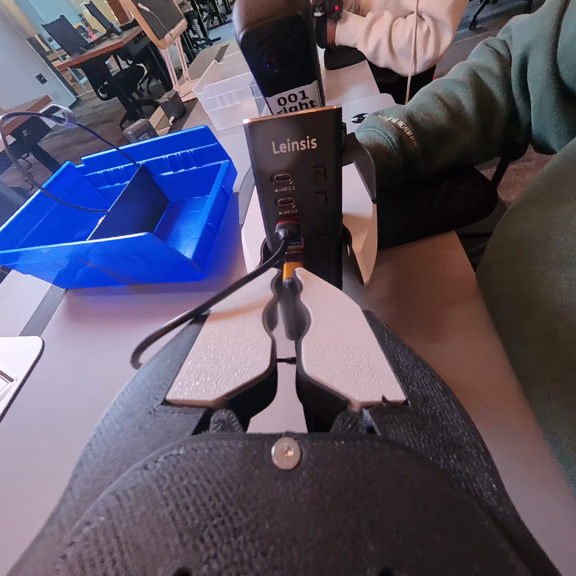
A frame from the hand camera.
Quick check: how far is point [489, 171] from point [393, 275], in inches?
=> 57 in
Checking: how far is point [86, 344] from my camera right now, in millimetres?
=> 320 mm
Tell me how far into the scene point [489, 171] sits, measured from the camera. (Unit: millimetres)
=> 1232 mm
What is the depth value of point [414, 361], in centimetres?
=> 7 cm
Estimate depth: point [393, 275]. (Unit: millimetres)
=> 260 mm
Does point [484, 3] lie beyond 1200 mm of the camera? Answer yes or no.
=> Yes
